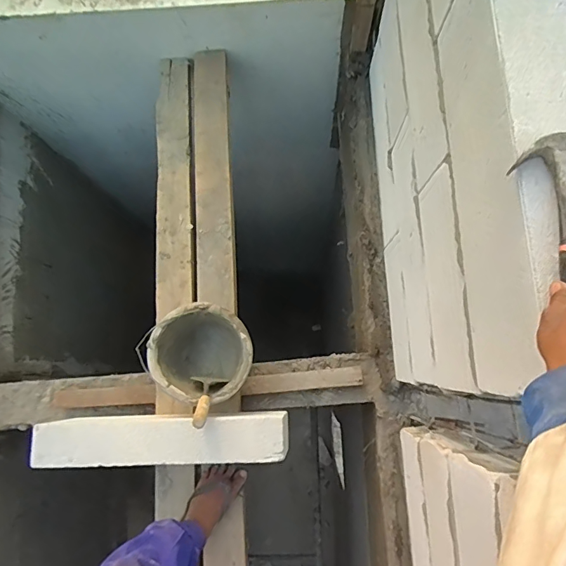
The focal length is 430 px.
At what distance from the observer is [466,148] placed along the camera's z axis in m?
0.651

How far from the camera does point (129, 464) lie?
0.978 meters

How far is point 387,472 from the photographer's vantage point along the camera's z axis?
3.960 feet

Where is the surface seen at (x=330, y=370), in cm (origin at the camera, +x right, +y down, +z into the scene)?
(13.9, 25.4, 125.1)

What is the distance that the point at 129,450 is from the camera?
3.215 feet

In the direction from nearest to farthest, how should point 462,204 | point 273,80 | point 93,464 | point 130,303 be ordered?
point 462,204 < point 93,464 < point 273,80 < point 130,303

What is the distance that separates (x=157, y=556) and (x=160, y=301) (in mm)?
629

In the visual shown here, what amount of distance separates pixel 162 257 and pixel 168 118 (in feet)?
1.557

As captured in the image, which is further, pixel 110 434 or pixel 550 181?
pixel 110 434

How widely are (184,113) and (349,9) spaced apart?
0.592 m

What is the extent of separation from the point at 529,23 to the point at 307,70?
122.8 cm

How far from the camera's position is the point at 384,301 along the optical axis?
125.1 cm

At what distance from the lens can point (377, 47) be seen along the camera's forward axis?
125.0 centimetres

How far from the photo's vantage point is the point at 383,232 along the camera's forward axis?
4.133 ft

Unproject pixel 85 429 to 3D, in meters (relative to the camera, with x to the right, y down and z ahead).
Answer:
(-0.463, 0.344, 1.008)

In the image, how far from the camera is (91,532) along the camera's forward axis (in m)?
1.928

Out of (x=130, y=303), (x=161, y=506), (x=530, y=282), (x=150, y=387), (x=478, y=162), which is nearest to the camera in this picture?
(x=530, y=282)

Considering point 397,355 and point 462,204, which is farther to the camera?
point 397,355

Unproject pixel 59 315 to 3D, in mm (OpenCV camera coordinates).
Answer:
(-930, 133, 1790)

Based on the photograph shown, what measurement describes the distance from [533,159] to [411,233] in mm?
482

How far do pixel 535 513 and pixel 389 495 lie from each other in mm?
1025

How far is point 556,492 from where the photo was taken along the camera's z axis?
0.912 ft

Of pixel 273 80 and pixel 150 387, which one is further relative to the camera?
pixel 273 80
